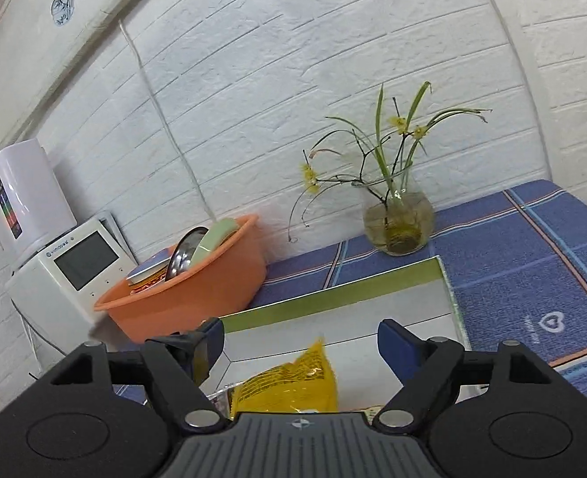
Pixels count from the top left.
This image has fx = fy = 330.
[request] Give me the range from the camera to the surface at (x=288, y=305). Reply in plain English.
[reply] In camera coordinates, the surface at (x=288, y=305) has a depth of 0.339 meters.
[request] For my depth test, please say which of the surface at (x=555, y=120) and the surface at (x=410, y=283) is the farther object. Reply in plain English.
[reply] Between the surface at (x=555, y=120) and the surface at (x=410, y=283), the one lying at greater depth is the surface at (x=555, y=120).
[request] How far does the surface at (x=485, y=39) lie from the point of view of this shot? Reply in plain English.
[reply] The camera sees the surface at (x=485, y=39) at a depth of 0.402 meters.
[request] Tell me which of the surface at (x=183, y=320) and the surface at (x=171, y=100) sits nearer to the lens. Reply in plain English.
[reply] Between the surface at (x=183, y=320) and the surface at (x=171, y=100), the one that comes first in depth is the surface at (x=183, y=320).
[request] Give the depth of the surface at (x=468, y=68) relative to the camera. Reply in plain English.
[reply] The depth of the surface at (x=468, y=68) is 0.433 meters.
